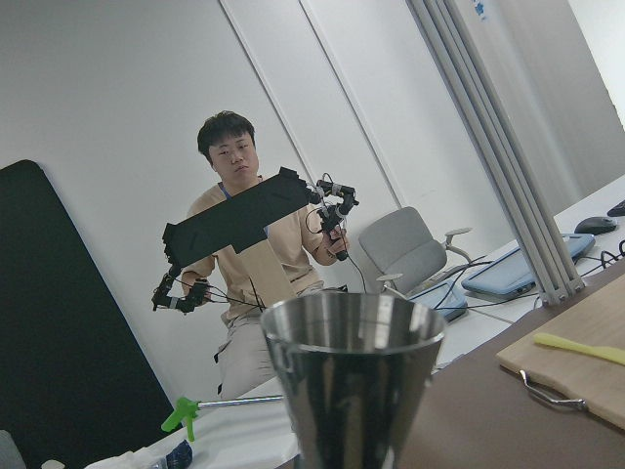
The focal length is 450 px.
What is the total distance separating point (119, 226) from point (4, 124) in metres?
0.77

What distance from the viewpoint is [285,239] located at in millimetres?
1747

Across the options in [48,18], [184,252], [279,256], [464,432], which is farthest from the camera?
[48,18]

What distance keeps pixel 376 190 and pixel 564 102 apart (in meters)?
1.12

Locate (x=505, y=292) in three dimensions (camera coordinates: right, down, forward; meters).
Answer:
(0.464, 0.134, 1.096)

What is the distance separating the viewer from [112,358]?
2316 mm

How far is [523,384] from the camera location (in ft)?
1.96

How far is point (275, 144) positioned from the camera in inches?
102.79

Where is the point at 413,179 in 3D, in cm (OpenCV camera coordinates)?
(61.5, -35.4, 278.0)

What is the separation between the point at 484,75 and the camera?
719 millimetres

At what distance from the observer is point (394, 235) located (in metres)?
2.60

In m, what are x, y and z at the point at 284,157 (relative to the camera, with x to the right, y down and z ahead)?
(-0.164, -0.458, 2.621)

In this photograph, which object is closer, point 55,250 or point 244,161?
point 244,161

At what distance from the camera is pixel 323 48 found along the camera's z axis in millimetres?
2669

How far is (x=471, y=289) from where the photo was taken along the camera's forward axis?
124.7 centimetres

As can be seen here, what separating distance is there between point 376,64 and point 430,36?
85.17 inches

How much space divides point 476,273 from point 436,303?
167 mm

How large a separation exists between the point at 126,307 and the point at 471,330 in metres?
1.92

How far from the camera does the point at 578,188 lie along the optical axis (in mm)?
2617

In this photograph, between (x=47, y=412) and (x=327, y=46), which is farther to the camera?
(x=327, y=46)

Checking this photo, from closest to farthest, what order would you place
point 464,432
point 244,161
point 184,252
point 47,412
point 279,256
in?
1. point 464,432
2. point 184,252
3. point 244,161
4. point 279,256
5. point 47,412

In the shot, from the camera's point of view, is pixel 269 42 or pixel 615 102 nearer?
pixel 615 102

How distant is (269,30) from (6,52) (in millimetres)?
1380
